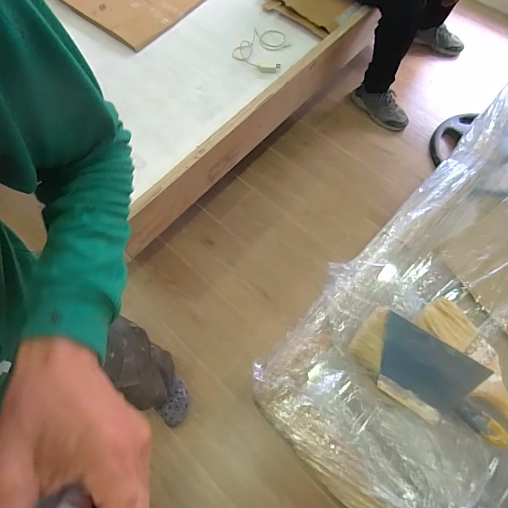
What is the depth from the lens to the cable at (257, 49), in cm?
141.5
